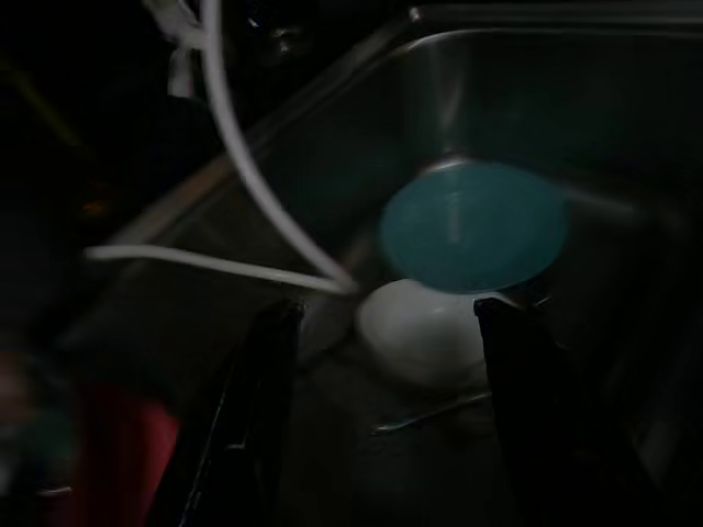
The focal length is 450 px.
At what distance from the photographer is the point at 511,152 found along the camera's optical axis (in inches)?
21.46

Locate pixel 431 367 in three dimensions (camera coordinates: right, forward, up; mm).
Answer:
(74, 419, -100)

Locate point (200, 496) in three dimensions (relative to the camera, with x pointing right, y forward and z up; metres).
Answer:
(-0.021, 0.061, -0.033)

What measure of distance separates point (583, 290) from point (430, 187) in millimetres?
218

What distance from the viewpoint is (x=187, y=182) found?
0.388 meters

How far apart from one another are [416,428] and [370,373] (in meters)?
0.073

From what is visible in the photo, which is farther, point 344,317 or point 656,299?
point 344,317

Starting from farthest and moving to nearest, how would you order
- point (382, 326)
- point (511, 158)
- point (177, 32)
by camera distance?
1. point (511, 158)
2. point (382, 326)
3. point (177, 32)

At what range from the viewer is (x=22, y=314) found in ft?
0.955

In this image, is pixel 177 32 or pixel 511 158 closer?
pixel 177 32

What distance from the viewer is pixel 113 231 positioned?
36.0 cm

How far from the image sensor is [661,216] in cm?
46.8

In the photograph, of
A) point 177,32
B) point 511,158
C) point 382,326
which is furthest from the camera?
point 511,158

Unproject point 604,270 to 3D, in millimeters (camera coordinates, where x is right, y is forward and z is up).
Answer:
(260, 458, -11)

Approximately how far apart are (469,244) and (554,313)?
120 mm

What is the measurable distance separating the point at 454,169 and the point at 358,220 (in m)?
0.145

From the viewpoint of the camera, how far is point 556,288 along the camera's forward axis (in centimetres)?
46.5

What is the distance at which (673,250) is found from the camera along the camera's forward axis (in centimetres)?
44.4

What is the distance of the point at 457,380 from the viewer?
41.0cm

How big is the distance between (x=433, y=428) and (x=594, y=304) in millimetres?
201

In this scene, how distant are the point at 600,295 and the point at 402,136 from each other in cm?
27.9

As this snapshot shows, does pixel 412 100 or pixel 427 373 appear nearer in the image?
pixel 427 373

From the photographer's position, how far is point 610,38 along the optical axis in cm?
39.9
